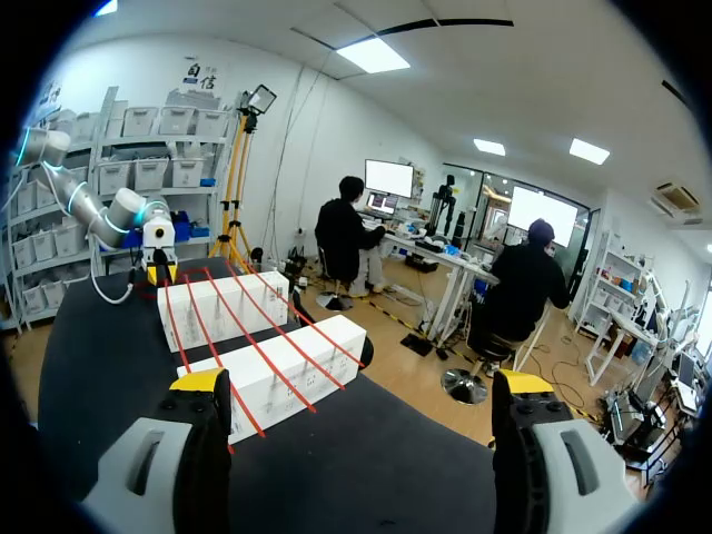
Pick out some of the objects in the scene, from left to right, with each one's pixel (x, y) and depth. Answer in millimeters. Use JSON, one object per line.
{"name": "white storage bin", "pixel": [186, 171], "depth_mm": 1271}
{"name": "white storage bin", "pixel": [209, 122], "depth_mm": 1277}
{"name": "white box", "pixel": [220, 326], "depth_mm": 390}
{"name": "white box", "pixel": [267, 398], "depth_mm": 244}
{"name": "computer monitor", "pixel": [384, 204], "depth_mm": 2541}
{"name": "computer monitor", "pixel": [392, 178], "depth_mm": 2356}

